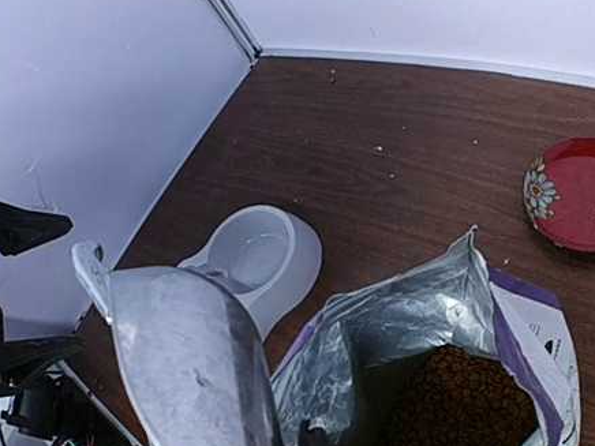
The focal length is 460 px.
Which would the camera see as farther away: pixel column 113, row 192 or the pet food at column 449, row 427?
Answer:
pixel column 113, row 192
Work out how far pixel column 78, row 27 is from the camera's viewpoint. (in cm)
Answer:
approximately 65.9 centimeters
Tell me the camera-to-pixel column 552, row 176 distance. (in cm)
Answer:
approximately 50.1 centimeters
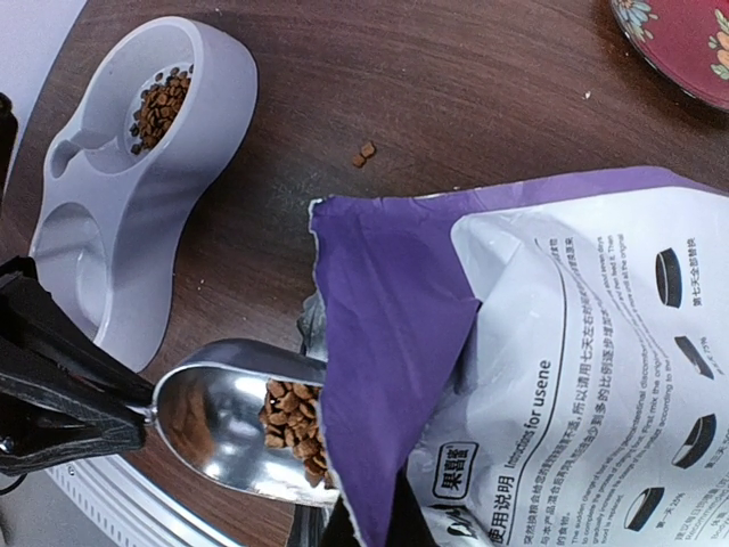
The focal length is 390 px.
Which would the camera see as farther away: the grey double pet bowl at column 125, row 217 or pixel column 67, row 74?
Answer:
pixel column 67, row 74
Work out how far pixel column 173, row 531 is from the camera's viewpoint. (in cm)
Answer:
approximately 26.6 centimeters
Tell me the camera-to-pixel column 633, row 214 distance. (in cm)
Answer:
approximately 10.3 centimeters
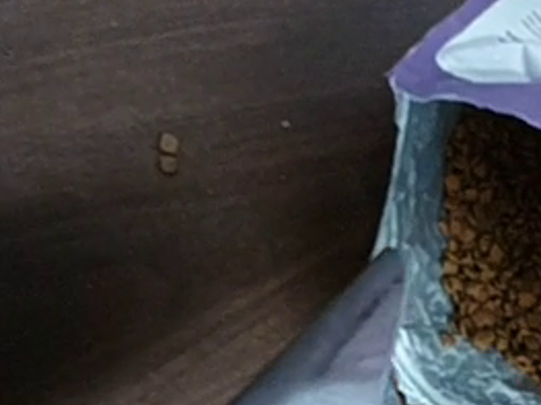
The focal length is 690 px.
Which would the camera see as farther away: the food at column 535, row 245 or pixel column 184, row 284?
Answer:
the food at column 535, row 245
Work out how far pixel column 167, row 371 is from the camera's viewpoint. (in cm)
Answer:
approximately 24.6 centimeters
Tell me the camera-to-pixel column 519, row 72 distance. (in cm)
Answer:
approximately 24.7 centimeters
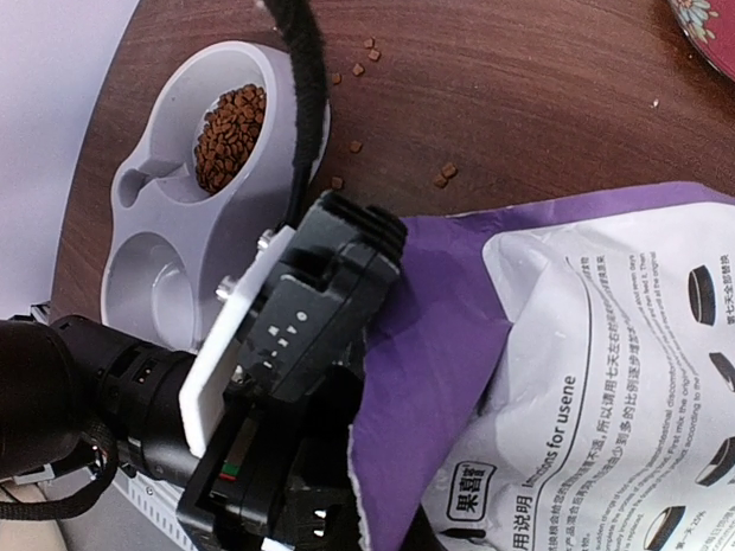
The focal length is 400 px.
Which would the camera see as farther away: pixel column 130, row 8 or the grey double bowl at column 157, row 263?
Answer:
pixel column 130, row 8
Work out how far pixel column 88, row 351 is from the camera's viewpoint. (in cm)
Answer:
approximately 13.9 centimeters
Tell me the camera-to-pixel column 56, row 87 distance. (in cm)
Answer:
approximately 36.5 centimeters
